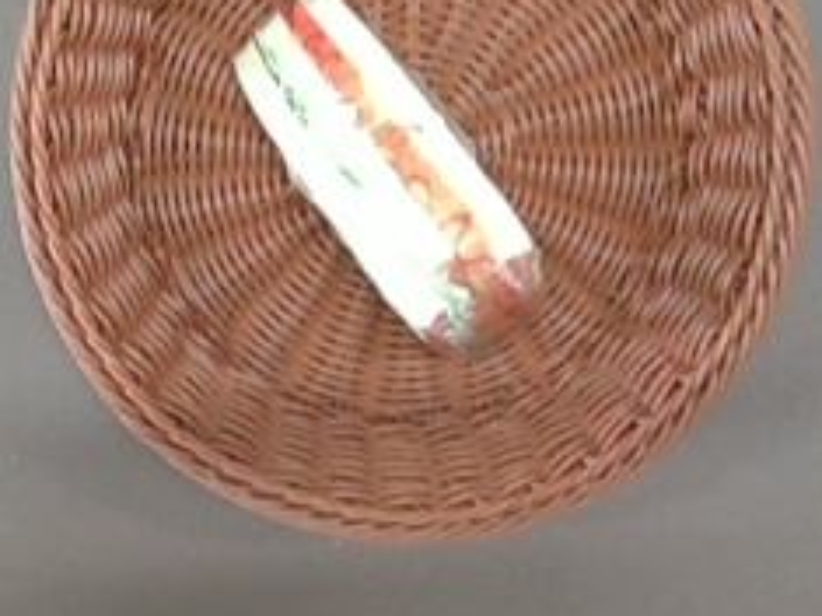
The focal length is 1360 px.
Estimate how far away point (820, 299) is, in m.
0.562
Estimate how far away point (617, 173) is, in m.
0.537
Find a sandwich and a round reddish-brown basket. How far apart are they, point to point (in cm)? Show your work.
Sandwich: pixel (386, 169), depth ≈ 45.6 cm
Round reddish-brown basket: pixel (190, 292), depth ≈ 55.0 cm
Offset in the image plane ≈ 8.4 cm
Depth offset = 55.0 - 45.6 = 9.4 cm
Straight-line distance = √(offset in the image plane² + depth offset²) = √(8.4² + 9.4²) = 12.6 cm
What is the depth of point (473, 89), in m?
0.526
